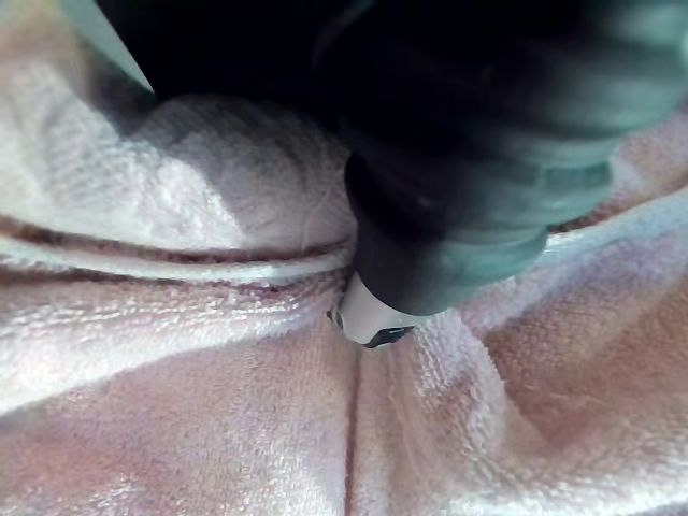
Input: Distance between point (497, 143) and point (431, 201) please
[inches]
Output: 0.6
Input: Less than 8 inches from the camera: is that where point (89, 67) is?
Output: yes
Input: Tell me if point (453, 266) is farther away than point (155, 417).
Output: no
